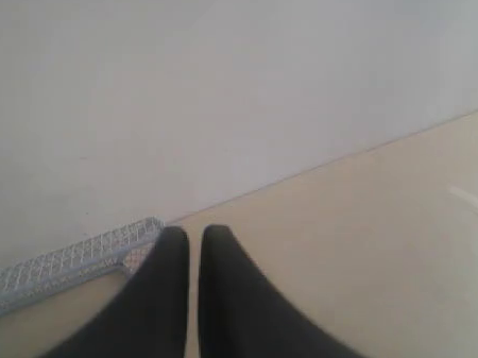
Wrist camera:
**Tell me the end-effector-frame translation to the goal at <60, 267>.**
13.2 centimetres to the left / 20.9 centimetres down / 32.9 centimetres forward

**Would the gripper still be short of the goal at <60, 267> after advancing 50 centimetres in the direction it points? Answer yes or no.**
no

